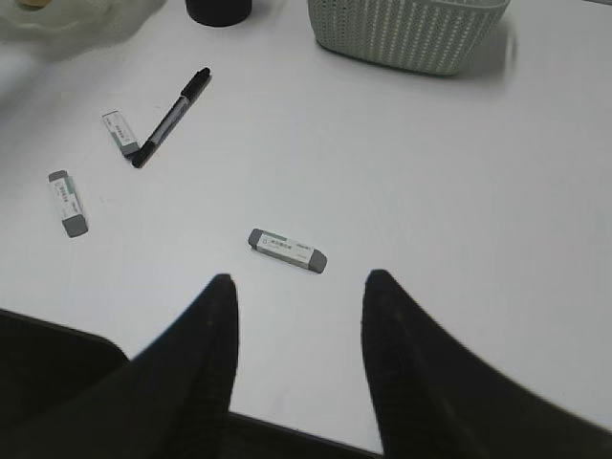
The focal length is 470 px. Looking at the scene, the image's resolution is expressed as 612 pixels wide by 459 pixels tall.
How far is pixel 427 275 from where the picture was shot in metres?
0.359

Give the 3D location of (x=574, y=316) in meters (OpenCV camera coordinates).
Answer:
(0.194, 0.077, 0.345)

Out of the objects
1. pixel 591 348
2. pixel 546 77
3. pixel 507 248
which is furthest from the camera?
pixel 546 77

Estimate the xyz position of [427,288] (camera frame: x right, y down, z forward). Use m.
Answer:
(0.090, 0.058, 0.353)

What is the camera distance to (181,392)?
2.76 inches

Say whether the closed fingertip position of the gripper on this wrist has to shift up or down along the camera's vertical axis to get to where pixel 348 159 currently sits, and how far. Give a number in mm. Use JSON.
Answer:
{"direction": "up", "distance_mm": 73}

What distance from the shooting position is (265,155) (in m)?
0.419

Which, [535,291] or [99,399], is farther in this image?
[535,291]

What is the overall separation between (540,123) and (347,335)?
11.35 inches

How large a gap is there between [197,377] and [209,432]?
0.058ft

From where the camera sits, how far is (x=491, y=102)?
18.46 inches

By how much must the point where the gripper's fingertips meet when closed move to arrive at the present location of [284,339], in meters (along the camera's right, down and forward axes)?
(-0.015, 0.064, 0.206)

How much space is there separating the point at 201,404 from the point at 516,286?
12.92 inches

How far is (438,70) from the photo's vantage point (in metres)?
0.477

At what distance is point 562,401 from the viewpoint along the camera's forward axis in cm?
31.2

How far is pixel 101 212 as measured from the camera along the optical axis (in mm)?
380

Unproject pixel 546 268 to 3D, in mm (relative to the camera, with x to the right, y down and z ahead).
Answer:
(185, 44, 367)

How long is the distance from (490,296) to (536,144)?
171 millimetres

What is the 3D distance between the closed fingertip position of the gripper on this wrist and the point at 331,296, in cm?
22.9

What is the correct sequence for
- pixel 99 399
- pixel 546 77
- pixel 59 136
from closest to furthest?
pixel 99 399 → pixel 59 136 → pixel 546 77

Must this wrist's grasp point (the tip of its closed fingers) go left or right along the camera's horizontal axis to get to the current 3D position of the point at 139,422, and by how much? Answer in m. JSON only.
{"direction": "left", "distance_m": 0.021}

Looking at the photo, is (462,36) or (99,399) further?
(462,36)

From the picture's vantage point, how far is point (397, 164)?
41.9 centimetres

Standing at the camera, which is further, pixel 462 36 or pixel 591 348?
pixel 462 36

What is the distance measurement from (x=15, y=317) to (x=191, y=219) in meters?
0.138

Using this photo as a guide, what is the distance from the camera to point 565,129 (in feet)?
1.480

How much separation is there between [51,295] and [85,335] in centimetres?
4.3
